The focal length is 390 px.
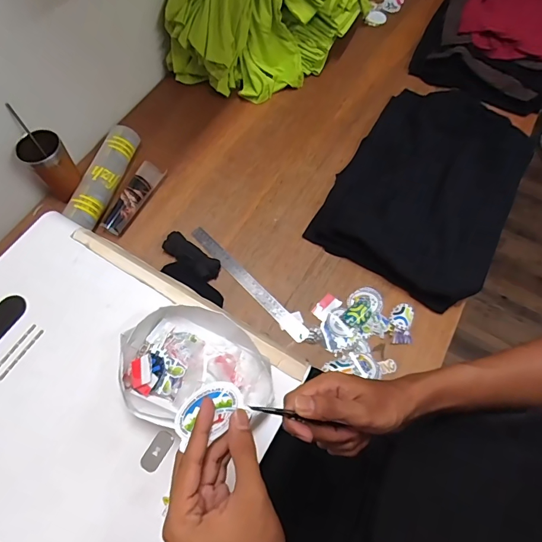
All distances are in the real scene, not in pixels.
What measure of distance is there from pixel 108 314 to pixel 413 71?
0.967 metres

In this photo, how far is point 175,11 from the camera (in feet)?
2.941

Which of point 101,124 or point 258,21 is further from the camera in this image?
point 101,124

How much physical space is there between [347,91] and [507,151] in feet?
1.348

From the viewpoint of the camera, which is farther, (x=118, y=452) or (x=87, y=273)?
(x=87, y=273)

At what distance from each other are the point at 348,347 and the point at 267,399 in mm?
278

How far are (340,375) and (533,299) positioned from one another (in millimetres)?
1628

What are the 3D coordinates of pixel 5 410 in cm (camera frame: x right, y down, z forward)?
(-35.7, 18.8, 52.3)

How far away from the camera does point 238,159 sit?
35.95 inches

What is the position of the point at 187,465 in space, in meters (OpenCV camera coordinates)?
(-0.064, 0.149, 0.299)

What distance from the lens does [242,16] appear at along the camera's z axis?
867mm

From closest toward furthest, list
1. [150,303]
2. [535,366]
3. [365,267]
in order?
[535,366]
[150,303]
[365,267]

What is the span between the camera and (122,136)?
0.875 metres

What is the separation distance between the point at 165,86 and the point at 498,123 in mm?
817

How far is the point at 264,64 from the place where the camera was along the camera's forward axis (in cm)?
97.1

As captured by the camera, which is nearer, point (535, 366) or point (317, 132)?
point (535, 366)

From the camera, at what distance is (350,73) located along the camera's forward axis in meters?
1.034

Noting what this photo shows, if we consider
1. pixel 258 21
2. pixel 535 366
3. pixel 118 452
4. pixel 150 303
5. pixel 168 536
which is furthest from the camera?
pixel 258 21

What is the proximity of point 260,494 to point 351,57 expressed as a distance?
1.079m

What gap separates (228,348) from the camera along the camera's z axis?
22.00 inches

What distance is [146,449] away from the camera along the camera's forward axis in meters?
0.513

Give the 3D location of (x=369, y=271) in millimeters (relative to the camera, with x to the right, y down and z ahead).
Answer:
(202, 2, 794)

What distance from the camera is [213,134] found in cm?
95.9
